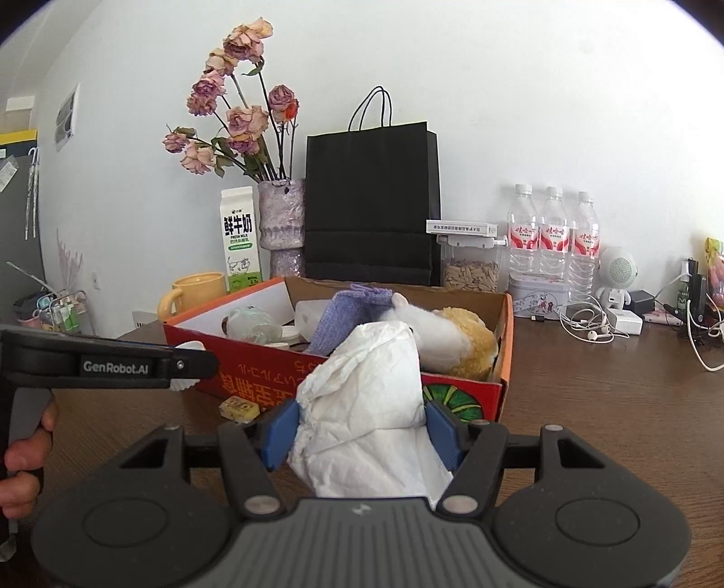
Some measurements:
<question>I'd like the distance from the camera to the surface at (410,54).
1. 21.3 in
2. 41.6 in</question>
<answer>1</answer>
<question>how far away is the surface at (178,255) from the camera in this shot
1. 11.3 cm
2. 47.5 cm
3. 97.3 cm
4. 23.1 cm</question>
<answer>3</answer>
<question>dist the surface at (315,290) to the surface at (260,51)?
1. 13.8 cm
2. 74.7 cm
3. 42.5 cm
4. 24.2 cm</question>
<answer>3</answer>
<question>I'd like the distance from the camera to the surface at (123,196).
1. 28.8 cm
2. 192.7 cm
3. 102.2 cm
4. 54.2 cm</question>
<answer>3</answer>
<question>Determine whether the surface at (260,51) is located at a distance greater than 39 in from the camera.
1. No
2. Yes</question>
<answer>1</answer>
